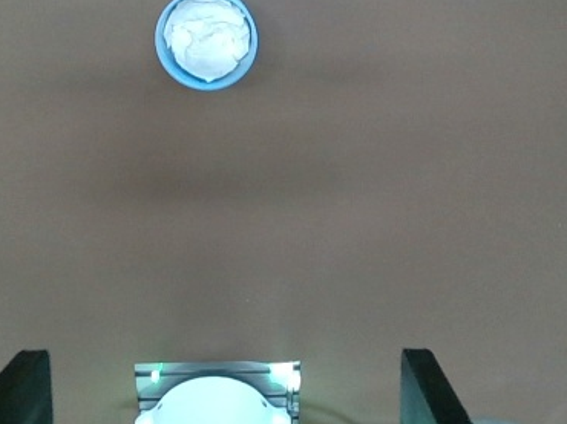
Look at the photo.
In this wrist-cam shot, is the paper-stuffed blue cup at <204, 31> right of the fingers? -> no
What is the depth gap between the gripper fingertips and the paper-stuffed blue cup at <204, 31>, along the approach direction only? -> 338 mm
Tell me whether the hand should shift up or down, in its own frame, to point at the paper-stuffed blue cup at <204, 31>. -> up
